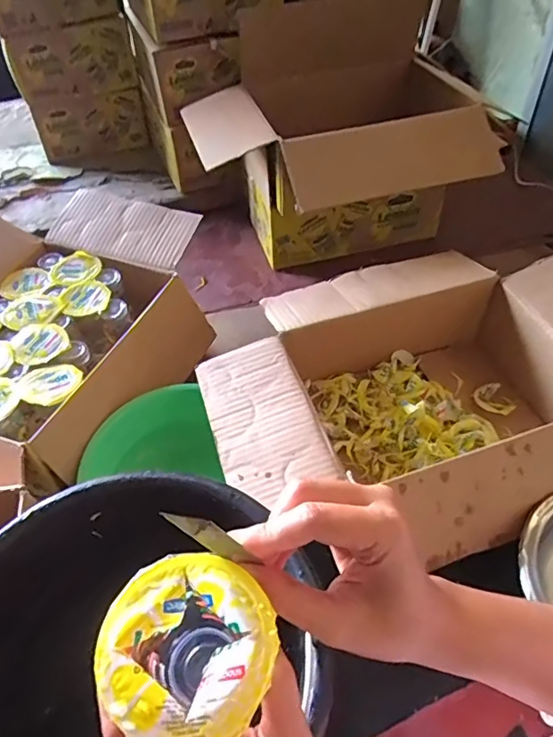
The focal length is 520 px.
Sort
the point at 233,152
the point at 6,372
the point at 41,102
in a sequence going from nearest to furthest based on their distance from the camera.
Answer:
the point at 6,372 → the point at 233,152 → the point at 41,102

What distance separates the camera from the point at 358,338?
0.831m

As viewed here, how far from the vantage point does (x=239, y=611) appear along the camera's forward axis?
8.81 inches

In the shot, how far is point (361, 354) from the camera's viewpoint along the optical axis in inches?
33.52

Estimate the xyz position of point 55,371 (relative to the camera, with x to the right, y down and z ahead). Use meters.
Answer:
(-0.278, 0.003, 0.655)

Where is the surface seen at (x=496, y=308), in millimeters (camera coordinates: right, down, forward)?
(318, -86, 749)

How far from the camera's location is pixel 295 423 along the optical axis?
59.1 centimetres

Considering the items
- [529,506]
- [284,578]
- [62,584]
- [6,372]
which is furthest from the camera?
[6,372]

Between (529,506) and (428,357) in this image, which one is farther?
(428,357)

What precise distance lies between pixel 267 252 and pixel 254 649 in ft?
2.771

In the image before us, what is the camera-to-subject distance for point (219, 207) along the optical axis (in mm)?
1126

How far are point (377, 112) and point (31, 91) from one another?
709mm

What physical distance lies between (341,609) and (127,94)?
1.199 metres

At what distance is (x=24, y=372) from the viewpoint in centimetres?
66.3

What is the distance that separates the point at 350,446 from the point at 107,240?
1.619 ft

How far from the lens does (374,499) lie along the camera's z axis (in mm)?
243

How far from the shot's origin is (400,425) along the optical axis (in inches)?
27.33

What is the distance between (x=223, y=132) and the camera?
2.709 feet

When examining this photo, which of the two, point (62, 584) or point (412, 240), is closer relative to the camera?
point (62, 584)

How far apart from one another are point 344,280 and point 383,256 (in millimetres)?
260

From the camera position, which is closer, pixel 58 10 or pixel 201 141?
pixel 201 141

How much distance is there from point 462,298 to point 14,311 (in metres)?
0.634

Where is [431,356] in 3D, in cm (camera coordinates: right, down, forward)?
(24.5, -2.0, 81.9)
